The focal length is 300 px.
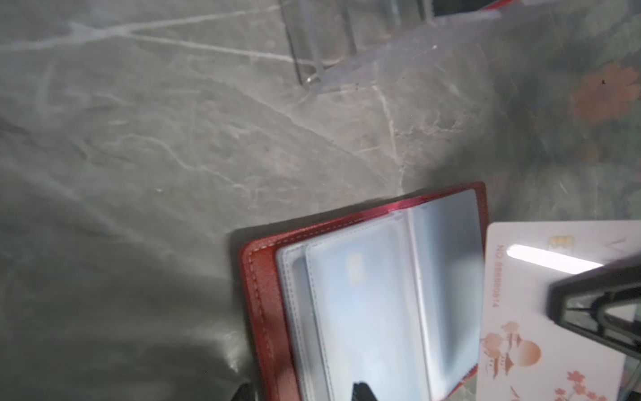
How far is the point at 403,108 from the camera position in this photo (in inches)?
6.39

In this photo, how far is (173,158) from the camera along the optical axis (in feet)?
0.319

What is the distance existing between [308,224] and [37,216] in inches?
3.29

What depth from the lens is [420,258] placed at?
15.3 cm

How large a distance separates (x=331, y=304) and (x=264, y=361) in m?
0.034

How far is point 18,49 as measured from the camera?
79 mm

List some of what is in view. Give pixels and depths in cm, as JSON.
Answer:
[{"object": "card holder", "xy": [263, 306], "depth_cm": 10.6}, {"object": "pale pinkish-white card", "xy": [545, 353], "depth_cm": 15.1}]

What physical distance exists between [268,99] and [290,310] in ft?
0.250

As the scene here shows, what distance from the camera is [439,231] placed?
0.165 metres

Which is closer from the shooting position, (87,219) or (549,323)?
(87,219)

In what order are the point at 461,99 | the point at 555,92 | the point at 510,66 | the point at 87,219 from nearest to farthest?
the point at 87,219, the point at 461,99, the point at 510,66, the point at 555,92

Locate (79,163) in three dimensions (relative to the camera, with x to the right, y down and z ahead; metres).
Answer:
(-0.068, -0.010, 0.083)

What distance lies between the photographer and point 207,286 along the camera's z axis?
3.92 inches

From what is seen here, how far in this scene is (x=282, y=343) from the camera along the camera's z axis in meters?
0.110

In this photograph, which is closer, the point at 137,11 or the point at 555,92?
the point at 137,11

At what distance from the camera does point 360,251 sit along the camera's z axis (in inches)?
5.20

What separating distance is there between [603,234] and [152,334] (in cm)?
18.5

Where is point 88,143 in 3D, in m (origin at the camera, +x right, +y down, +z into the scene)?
(-0.067, -0.015, 0.085)
